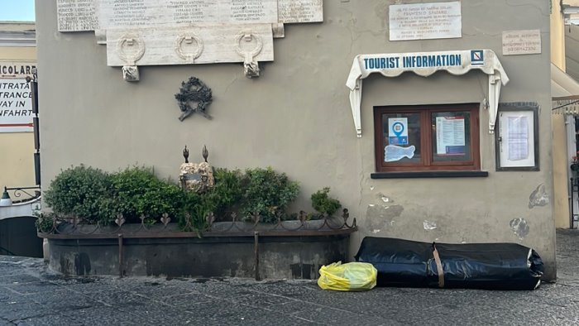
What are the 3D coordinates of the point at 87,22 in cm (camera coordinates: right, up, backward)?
(-283, 196, -814)

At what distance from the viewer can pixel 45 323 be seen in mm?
5711

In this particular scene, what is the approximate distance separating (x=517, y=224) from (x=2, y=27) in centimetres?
1359

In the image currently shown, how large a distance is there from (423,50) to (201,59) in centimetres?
301

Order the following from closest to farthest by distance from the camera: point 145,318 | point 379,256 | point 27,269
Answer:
1. point 145,318
2. point 379,256
3. point 27,269

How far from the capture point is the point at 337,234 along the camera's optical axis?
7410 millimetres

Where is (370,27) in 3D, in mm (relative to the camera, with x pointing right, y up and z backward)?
(1088, 1824, -7836)

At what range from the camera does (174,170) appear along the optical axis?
320 inches

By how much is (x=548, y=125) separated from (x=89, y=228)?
241 inches

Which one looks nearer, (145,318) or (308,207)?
(145,318)

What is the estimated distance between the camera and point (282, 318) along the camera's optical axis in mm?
5871

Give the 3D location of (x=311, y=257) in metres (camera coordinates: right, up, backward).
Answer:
(0.28, -1.20, -7.38)

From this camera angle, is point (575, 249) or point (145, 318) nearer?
point (145, 318)

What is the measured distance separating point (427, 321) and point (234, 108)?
390 cm

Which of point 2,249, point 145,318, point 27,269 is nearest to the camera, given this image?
point 145,318

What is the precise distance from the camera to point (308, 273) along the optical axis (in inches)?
291

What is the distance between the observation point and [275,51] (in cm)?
796

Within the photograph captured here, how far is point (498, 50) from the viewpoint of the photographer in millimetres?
7625

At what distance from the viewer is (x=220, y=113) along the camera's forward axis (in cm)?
808

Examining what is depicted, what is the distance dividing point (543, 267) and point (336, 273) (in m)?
2.68

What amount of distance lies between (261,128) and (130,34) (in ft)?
7.35

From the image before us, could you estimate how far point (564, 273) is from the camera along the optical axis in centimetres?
799

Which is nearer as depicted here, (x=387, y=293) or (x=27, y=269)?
(x=387, y=293)
